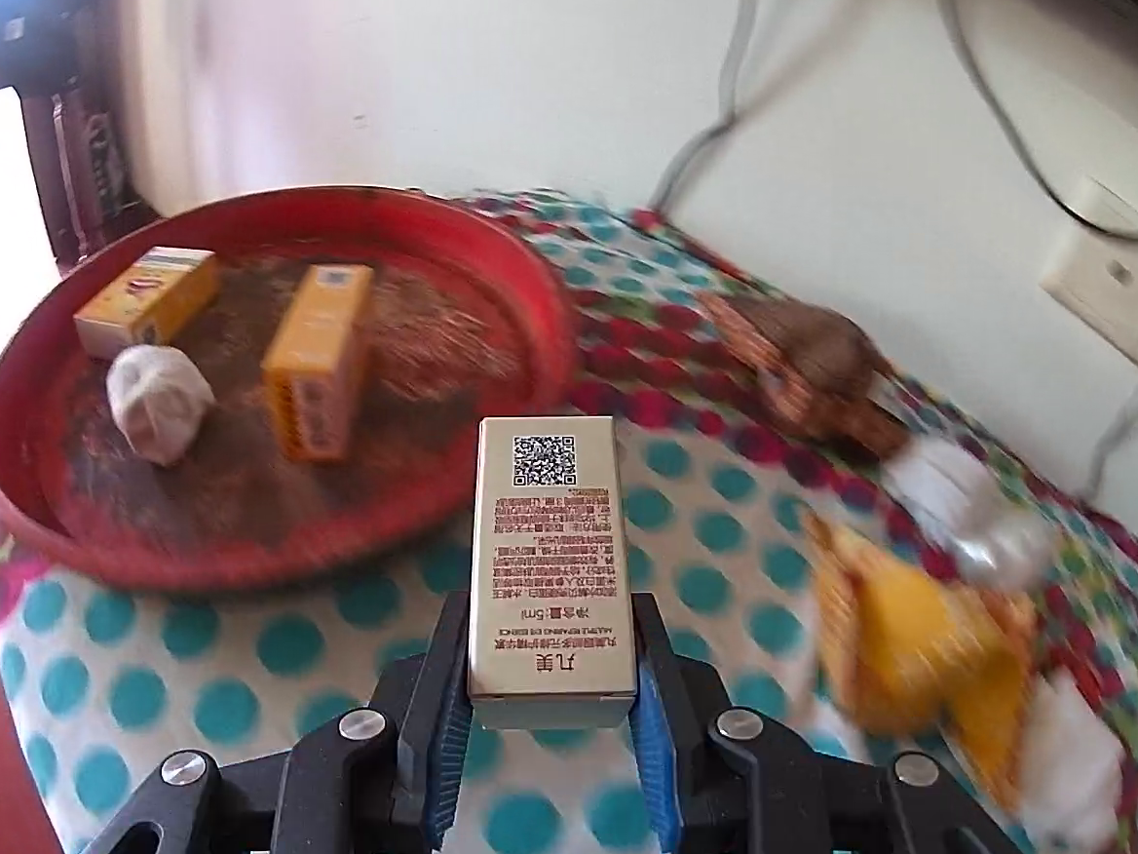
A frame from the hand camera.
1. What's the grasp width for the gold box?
The gold box: about 0.028 metres.
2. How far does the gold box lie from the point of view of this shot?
Estimated at 0.108 metres.
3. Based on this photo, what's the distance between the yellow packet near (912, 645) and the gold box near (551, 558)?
~0.132 metres
